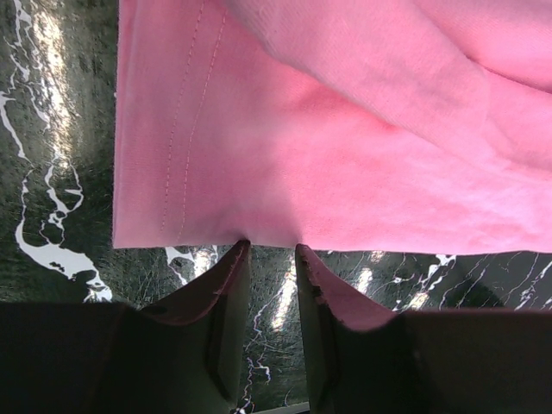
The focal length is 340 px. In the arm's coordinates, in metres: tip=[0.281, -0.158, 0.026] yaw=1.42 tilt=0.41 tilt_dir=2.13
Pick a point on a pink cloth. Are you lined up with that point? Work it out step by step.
Pink cloth: pixel (323, 124)
Where the gripper would land: (263, 233)
Error right in the image ~ 0.026 m
Error up in the image ~ 0.051 m
Image right, in the arm's axes = (cos(yaw), sin(yaw)) = (cos(1.42), sin(1.42)) = (0.150, 0.989)
Image up, in the arm's axes = (-sin(yaw), cos(yaw)) = (-0.989, 0.150)
Move = error right * image right + error up * image up = 0.026 * (0.150, 0.989) + 0.051 * (-0.989, 0.150) = (-0.047, 0.033) m
Target = tip + move = (0.281, -0.158) + (-0.047, 0.033) = (0.234, -0.125) m
Length of the move = sqrt((-0.047)**2 + 0.033**2) = 0.057 m
Lined up (within 0.02 m)? 0.057 >= 0.02, so no
